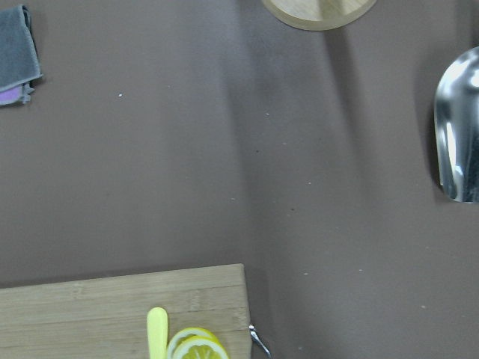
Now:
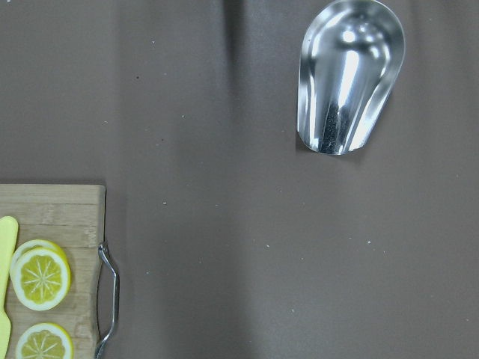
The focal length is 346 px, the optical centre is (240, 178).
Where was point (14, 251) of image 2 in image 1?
[168, 342]
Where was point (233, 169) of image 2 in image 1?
[371, 230]
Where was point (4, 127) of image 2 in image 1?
[134, 216]
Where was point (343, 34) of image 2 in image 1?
[471, 79]
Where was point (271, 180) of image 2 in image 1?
[414, 237]
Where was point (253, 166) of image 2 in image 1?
[392, 225]
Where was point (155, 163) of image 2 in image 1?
[289, 234]
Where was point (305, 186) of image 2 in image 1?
[453, 239]
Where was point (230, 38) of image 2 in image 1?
[344, 99]
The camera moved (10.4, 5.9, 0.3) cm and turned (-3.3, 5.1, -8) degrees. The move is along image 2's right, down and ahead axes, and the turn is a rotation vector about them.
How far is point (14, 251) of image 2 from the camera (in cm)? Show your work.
Same point in image 1: (168, 342)
Lens distortion: small
With the camera's turn undone = (168, 342) rotated by (3.3, -5.1, 8) degrees = (116, 308)
Shift in x = 116 − 14 = 102 px
Pixels from centre = 116 − 240 = -124 px
Depth = (focal length × move right − pixels from centre × move ahead) ÷ shift = (346 × 10.4 − (-124) × 0.3) ÷ 102 = (3598.4 − (-37.2)) ÷ 102 = 3635.6 ÷ 102 = 35.6 cm
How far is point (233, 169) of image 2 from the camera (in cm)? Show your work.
Same point in image 1: (371, 230)
Lens distortion: small
With the camera's turn undone = (371, 230) rotated by (3.3, -5.1, 8) degrees = (329, 224)
Shift in x = 329 − 233 = 96 px
Pixels from centre = 329 − 240 = 89 px
Depth = (focal length × move right − pixels from centre × move ahead) ÷ shift = (346 × 10.4 − 89 × 0.3) ÷ 96 = (3598.4 − 26.7) ÷ 96 = 3571.7 ÷ 96 = 37.2 cm
